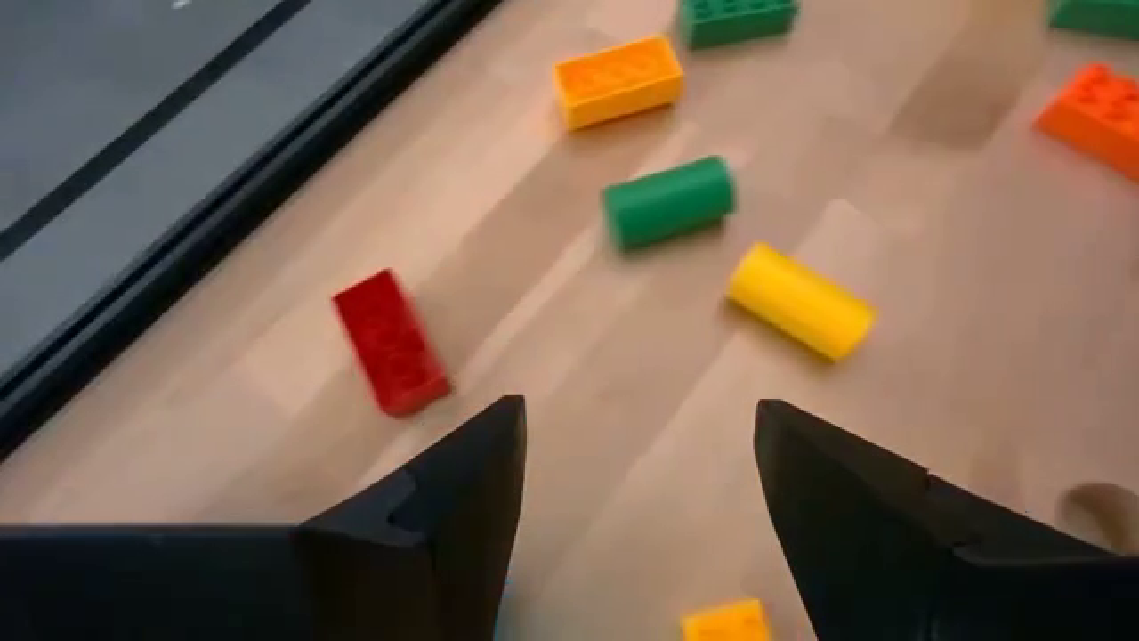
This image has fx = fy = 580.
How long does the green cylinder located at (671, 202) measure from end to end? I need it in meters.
About 0.065 m.
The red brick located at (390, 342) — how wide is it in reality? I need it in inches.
1.2 in wide.
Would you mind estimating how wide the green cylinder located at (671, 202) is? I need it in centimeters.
3.2 cm or so.
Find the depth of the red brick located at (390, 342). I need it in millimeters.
Close to 268 mm.
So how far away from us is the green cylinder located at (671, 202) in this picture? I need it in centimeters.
Somewhere near 27.8 cm.
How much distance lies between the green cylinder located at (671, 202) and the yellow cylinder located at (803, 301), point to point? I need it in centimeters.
~7.7 cm
